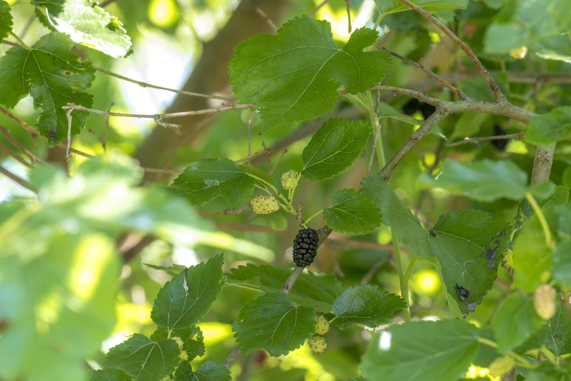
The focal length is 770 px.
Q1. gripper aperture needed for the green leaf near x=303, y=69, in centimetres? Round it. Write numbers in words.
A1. Six centimetres.

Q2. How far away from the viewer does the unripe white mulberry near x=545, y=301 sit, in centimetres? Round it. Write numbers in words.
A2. Thirty-three centimetres.

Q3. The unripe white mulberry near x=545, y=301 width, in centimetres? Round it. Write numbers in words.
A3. One centimetre.

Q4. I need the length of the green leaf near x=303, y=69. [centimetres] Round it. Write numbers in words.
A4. Nine centimetres.

